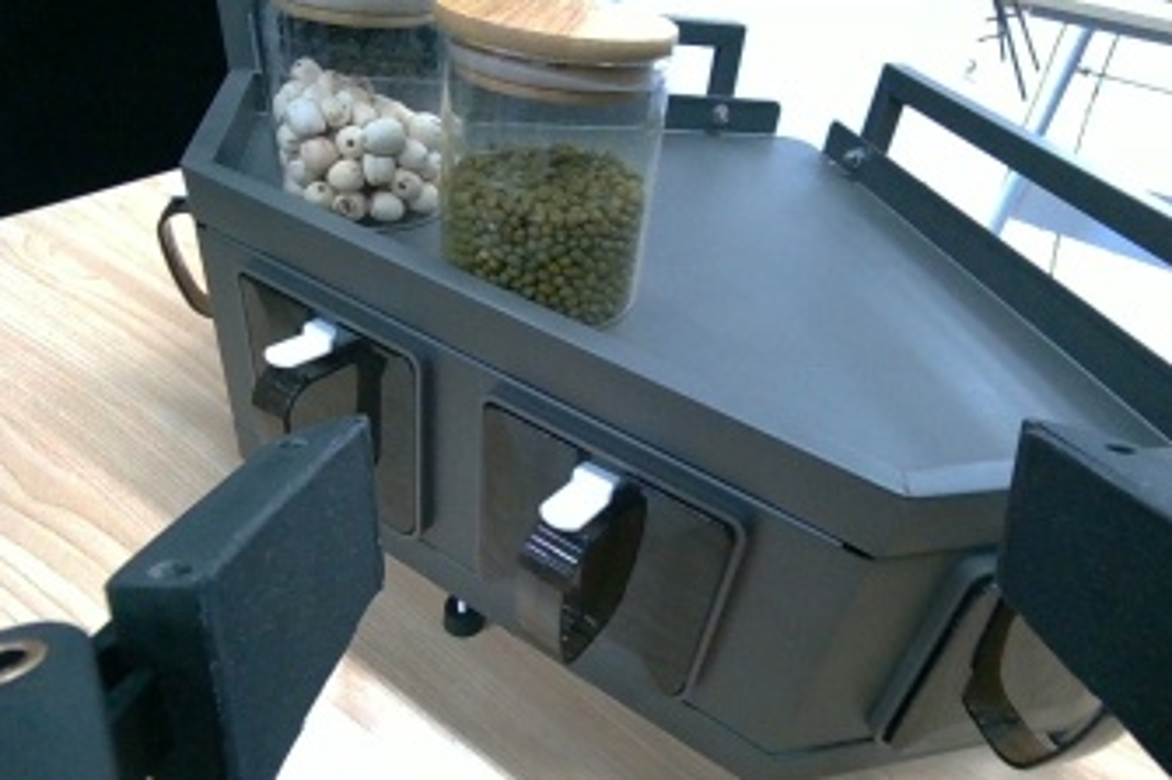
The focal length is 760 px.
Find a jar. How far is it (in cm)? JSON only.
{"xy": [558, 54], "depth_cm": 18.4}
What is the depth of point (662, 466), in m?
0.199
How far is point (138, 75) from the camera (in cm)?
114.8
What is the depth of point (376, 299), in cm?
23.0
